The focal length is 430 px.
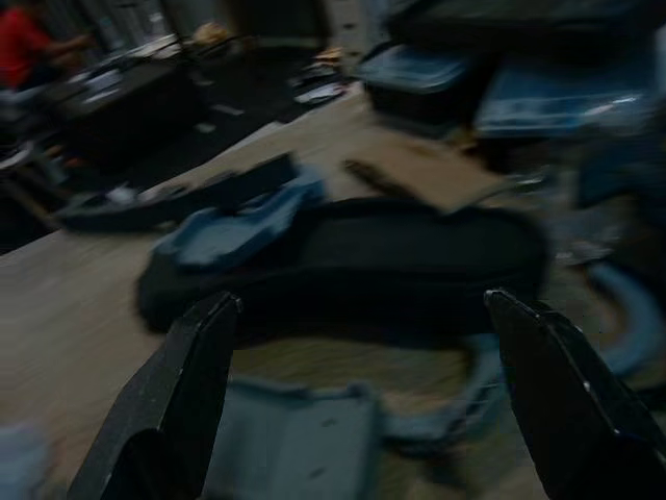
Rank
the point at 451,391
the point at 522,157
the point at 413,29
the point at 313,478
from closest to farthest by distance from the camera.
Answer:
the point at 313,478 < the point at 451,391 < the point at 522,157 < the point at 413,29

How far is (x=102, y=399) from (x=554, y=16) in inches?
12.46

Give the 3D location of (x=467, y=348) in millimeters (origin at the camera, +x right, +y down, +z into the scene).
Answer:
(57, 42, 185)

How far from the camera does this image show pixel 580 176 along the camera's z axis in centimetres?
16.9

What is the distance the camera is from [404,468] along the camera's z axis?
156 mm

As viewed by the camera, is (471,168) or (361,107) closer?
(471,168)

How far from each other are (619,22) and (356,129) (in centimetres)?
20.6

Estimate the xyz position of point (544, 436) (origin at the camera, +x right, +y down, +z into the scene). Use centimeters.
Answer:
(3.8, 3.4, 7.8)

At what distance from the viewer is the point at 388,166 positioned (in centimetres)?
27.8

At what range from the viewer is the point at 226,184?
276 mm

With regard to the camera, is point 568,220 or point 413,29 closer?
point 568,220

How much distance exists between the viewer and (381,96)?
348 mm

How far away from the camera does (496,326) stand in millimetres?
103

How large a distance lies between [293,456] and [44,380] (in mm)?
168

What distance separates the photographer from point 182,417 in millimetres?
70

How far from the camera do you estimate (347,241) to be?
22.4 centimetres

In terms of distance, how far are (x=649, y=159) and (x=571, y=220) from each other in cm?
4.1

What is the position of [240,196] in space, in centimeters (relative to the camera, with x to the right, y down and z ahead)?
(-6.3, -3.5, 27.3)

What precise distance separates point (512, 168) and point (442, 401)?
0.449 feet

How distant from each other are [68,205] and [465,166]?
0.337 meters

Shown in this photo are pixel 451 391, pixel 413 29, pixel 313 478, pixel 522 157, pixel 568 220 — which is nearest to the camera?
pixel 313 478

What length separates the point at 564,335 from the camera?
0.078 metres

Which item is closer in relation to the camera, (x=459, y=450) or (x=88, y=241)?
(x=459, y=450)
